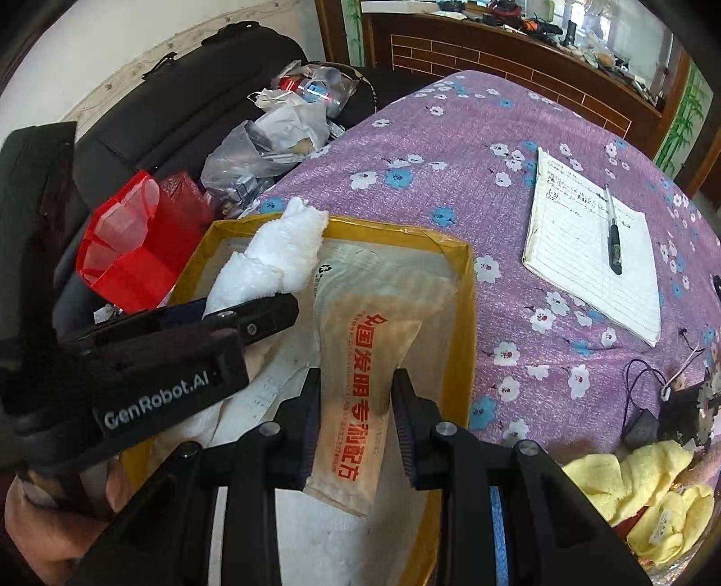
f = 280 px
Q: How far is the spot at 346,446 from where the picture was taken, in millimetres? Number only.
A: 108
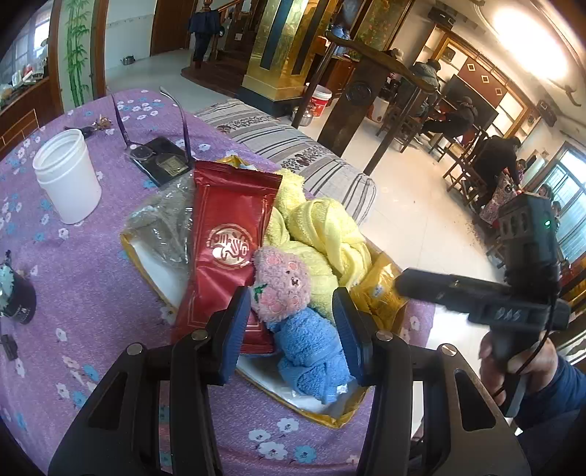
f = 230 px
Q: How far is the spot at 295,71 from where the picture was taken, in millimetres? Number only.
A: 1668
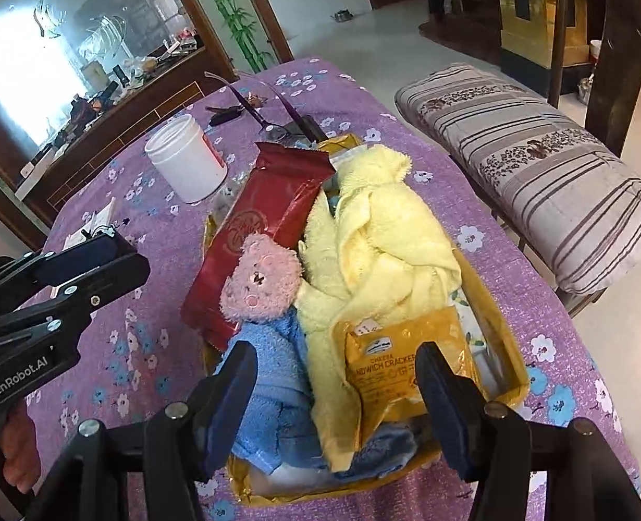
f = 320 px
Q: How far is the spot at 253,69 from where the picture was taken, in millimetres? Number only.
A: 1248
